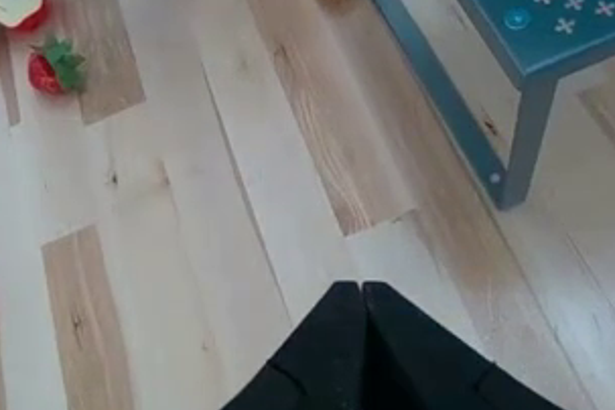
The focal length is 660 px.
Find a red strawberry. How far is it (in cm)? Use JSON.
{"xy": [57, 67], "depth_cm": 43.7}
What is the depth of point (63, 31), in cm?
48.5
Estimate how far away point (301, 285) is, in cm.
36.4
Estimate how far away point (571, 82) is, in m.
0.383
